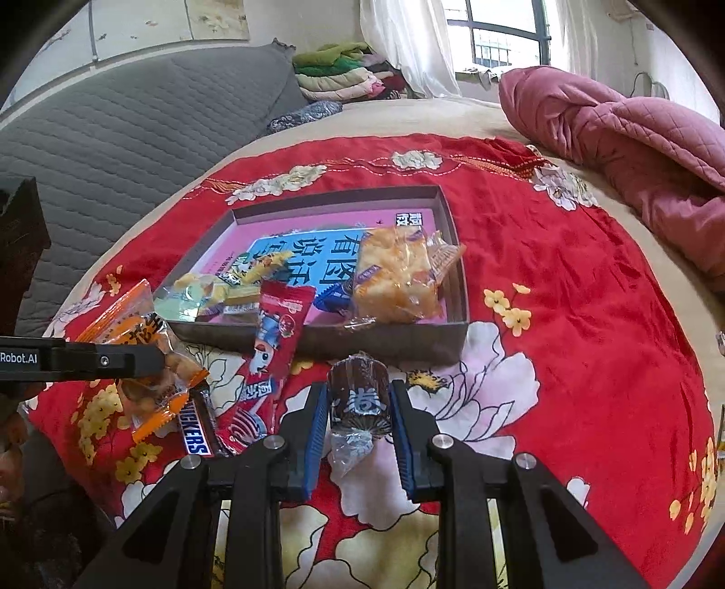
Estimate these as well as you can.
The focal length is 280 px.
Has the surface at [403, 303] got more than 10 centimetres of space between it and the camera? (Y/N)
Y

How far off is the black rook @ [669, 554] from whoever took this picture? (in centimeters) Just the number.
black rook not found

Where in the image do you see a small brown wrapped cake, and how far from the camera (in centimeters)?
[359, 398], 10.1 centimetres

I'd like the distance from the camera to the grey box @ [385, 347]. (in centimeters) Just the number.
18.2

